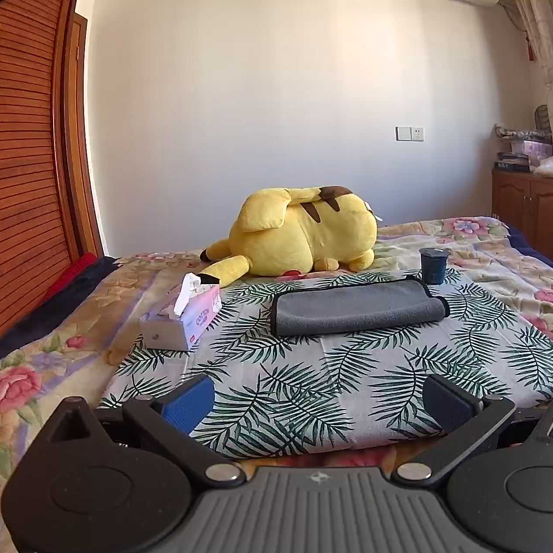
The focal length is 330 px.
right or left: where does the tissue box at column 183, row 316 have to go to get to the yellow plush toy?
right
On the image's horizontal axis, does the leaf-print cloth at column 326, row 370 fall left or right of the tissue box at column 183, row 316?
right
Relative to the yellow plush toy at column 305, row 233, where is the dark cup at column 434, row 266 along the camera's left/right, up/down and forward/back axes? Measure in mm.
right 259 millimetres, then down 91 millimetres, then back 148 millimetres
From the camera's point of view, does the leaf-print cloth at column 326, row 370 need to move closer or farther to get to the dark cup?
farther
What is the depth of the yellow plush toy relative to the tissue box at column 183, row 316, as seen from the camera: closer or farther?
farther
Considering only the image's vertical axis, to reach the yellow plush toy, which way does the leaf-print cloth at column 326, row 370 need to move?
up
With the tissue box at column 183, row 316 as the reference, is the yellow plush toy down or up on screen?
up
